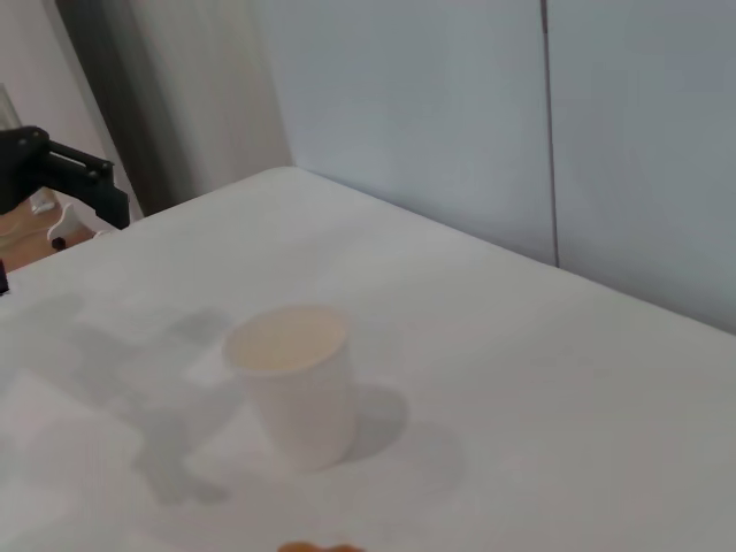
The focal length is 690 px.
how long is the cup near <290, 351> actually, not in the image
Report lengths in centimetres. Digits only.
9.5
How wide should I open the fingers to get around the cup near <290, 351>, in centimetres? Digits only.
5.9
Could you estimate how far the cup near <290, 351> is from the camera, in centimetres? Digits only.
41.7
